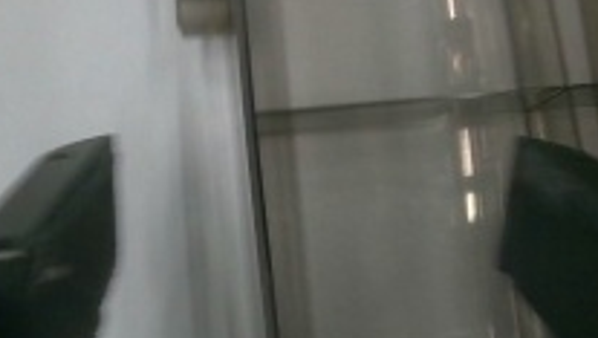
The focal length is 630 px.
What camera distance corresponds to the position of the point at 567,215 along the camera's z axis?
0.08 m

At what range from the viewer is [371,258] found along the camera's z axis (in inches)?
5.45

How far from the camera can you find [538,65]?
15.1 cm

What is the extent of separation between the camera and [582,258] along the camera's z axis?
8.0cm

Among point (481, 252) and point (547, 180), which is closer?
point (547, 180)

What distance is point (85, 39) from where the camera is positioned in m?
0.14

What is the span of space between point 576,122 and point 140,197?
3.96 inches

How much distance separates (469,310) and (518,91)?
0.05 meters

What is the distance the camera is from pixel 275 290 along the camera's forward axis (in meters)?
0.13

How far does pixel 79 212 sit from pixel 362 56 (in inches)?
3.38

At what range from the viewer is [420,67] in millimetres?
147

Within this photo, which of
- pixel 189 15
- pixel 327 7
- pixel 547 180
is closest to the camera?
pixel 547 180

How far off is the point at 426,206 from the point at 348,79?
3.3 centimetres

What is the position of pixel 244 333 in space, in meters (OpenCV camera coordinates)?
(-0.012, 0.034, 0.132)

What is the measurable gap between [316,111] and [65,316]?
82mm

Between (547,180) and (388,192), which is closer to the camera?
(547,180)

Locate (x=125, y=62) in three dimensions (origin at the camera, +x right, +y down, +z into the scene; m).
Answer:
(-0.039, -0.024, 0.136)

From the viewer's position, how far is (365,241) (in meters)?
0.14

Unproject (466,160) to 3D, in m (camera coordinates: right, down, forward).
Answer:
(0.037, -0.002, 0.145)

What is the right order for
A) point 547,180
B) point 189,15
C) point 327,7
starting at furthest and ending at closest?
point 327,7
point 189,15
point 547,180

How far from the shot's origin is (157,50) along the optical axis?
138 mm

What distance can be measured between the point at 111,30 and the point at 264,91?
3.7 cm
